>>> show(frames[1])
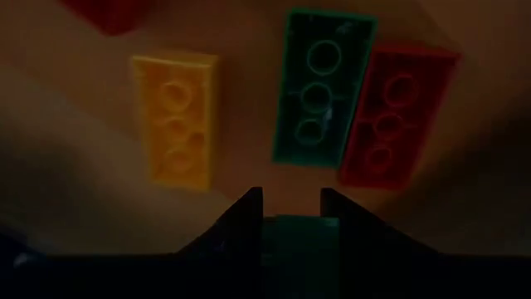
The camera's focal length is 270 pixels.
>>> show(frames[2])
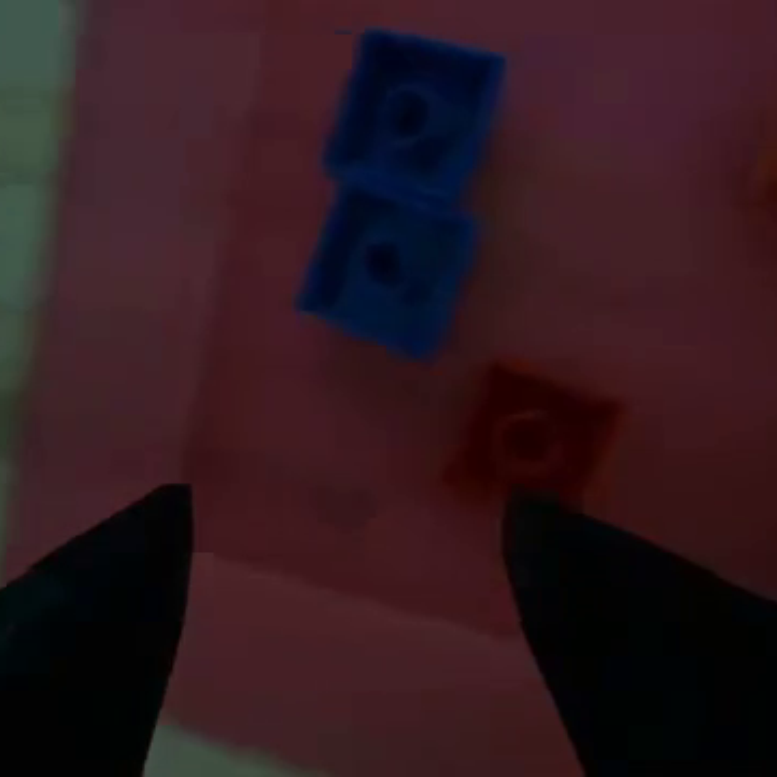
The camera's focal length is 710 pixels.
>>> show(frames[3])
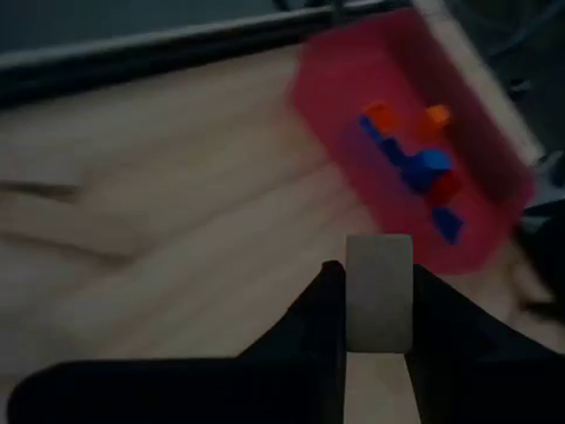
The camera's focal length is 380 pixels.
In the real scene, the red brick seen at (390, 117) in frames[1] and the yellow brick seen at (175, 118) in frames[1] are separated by 9.3 centimetres, point to point.
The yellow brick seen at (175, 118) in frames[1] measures 3.3 centimetres across.
